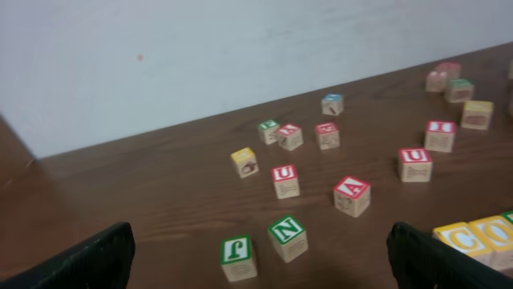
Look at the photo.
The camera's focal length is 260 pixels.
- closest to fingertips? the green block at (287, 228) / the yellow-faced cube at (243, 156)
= green block
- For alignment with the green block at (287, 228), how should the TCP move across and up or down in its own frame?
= right: 3.0 cm; down: 12.0 cm
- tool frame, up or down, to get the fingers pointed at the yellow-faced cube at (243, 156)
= down
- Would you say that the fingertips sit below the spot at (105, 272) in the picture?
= no
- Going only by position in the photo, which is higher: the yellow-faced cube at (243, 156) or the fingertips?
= the yellow-faced cube at (243, 156)
